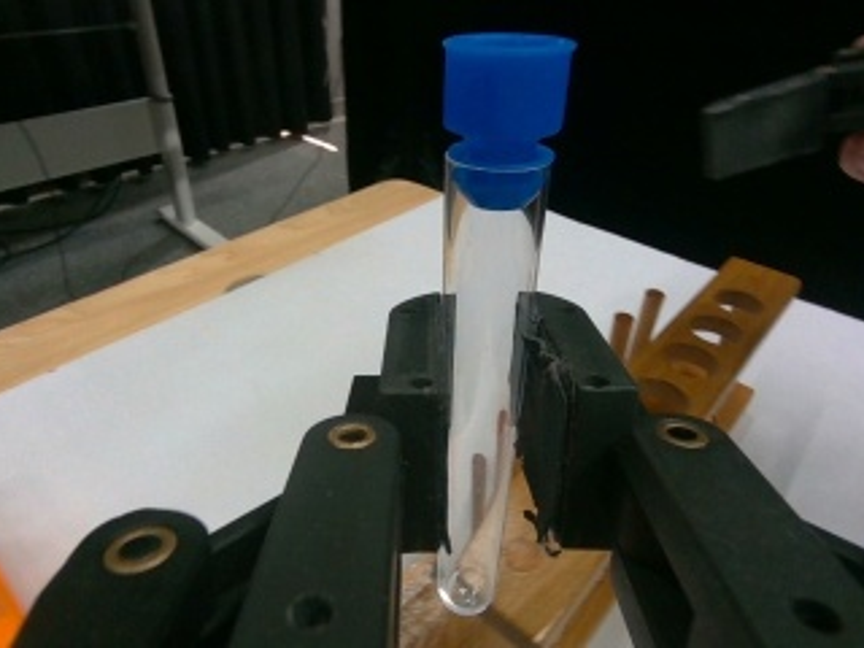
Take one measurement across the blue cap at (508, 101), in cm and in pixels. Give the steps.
Actual size ≈ 1.3 cm
Endpoints: (444, 101), (565, 101)
Size in pixels = 565 − 444 = 121 px
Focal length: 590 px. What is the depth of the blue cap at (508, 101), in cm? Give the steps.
Distance = focal length × actual size ÷ size in pixels = 590 × 1.3 ÷ 121 = 6.3 cm
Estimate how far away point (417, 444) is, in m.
0.079
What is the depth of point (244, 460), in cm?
29.2
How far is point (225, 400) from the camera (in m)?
0.326
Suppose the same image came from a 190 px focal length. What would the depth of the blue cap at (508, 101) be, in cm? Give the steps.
Distance = focal length × actual size ÷ size in pixels = 190 × 1.3 ÷ 121 = 2.0 cm
